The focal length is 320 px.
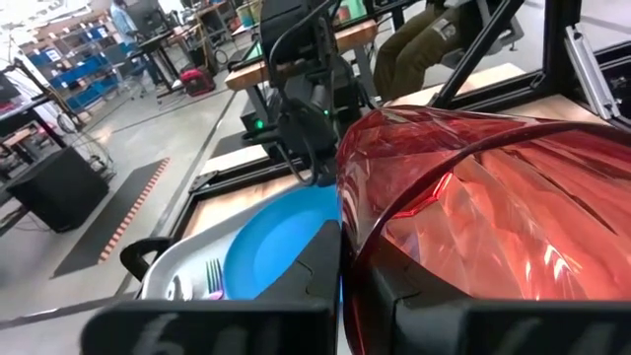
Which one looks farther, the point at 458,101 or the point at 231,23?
the point at 231,23

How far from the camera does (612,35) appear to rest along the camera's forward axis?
90.21 inches

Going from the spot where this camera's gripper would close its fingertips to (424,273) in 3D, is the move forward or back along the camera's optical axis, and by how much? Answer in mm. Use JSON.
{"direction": "back", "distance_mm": 41}

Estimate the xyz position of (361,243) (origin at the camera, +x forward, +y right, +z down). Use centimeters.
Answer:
(8.6, 1.2, 1.7)

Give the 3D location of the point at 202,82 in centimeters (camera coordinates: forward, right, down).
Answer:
(499.7, -180.5, -153.6)

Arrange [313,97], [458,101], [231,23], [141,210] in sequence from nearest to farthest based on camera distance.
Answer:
1. [313,97]
2. [458,101]
3. [141,210]
4. [231,23]

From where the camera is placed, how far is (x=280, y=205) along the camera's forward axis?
1.804 ft

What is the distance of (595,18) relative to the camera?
2578mm

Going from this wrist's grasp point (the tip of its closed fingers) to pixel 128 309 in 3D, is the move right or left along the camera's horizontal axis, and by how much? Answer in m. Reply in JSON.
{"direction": "left", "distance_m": 0.031}

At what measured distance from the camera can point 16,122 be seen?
3174mm

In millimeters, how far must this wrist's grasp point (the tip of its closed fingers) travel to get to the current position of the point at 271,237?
427

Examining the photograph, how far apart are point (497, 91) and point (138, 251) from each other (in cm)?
72.3

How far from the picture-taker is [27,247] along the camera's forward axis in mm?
2917

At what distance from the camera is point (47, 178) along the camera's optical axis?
8.916 feet

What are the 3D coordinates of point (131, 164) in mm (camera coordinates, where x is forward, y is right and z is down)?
(3743, -2194, -188)

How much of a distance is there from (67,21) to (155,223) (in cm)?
416.5

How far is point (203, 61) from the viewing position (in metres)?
5.32

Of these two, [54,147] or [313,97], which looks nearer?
[313,97]

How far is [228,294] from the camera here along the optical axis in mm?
437

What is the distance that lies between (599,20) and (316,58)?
3318 millimetres

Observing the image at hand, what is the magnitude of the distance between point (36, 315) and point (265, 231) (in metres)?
2.46

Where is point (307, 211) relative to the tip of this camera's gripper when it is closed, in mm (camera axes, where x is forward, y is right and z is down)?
(428, -28, 34)

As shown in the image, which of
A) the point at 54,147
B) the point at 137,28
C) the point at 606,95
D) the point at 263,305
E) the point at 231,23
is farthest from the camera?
the point at 231,23

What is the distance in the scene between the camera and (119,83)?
5.47m

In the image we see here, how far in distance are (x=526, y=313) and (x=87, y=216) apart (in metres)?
3.70

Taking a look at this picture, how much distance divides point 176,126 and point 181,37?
190.7 centimetres

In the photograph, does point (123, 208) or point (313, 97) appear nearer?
point (313, 97)
